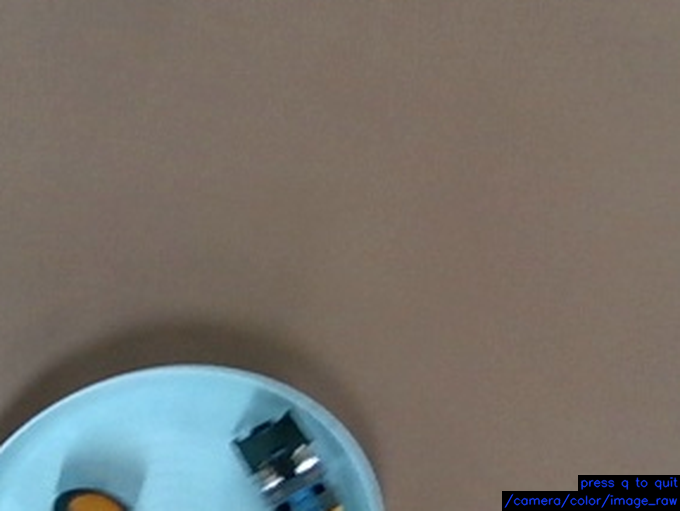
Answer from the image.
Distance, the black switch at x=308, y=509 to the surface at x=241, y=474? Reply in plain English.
roughly 1.7 inches
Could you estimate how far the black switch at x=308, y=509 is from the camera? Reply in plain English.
14.7 inches or so.
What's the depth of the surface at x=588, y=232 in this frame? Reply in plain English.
16.6 inches or so.
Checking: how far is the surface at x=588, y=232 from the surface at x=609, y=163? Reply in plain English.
approx 1.3 inches
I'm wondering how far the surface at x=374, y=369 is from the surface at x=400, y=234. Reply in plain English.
Roughly 2.4 inches in a straight line.
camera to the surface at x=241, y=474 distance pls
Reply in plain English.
Maybe 15.8 inches.
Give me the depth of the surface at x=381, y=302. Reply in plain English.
The surface at x=381, y=302 sits about 15.8 inches away.
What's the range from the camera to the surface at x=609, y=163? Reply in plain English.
It's roughly 16.3 inches from the lens.
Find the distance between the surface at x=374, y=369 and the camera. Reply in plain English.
Depth: 16.1 inches.
